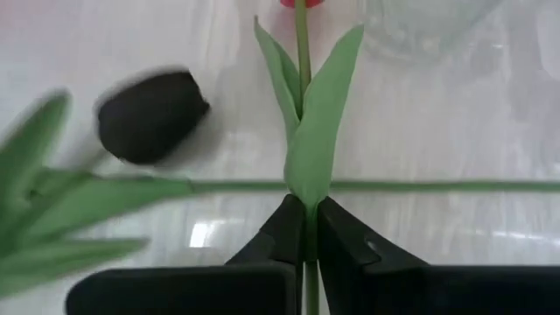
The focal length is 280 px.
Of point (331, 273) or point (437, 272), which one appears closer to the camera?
point (437, 272)

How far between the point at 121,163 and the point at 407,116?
0.136m

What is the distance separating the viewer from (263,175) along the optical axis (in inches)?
5.01

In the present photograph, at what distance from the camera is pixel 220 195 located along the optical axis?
0.125 m

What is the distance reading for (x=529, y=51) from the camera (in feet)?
0.477

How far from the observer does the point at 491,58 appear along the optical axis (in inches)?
5.69

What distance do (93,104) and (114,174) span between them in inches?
1.55

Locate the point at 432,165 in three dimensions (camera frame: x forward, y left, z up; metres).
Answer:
(0.129, -0.069, -0.003)

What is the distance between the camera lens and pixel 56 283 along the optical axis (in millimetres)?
111

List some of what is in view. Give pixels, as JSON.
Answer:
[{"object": "green stem", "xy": [304, 104]}]

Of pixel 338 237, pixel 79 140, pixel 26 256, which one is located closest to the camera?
pixel 338 237

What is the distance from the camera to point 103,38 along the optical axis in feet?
0.487

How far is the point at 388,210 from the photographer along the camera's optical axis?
0.124 meters

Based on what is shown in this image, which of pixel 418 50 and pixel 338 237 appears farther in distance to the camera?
pixel 418 50

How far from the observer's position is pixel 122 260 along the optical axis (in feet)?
0.379

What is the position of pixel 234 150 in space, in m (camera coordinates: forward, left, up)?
(0.131, 0.022, 0.005)

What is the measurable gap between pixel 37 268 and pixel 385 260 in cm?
13.0

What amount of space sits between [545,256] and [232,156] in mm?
141
